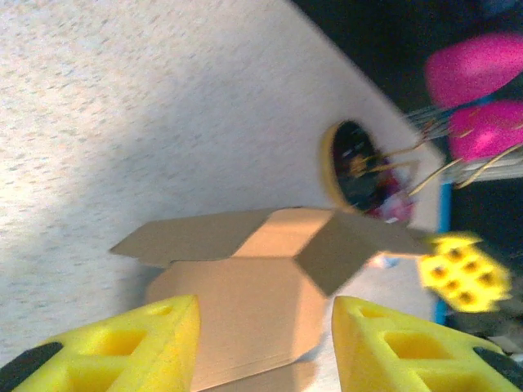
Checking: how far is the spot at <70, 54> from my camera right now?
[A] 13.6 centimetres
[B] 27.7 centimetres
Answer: [B]
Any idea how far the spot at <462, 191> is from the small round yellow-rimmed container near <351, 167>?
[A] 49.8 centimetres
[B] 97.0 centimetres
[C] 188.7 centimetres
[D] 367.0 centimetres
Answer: [A]
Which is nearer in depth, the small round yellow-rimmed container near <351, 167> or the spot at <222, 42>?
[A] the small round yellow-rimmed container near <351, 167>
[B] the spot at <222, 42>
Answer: [B]
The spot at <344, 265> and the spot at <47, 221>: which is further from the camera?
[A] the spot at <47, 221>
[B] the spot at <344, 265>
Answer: [A]
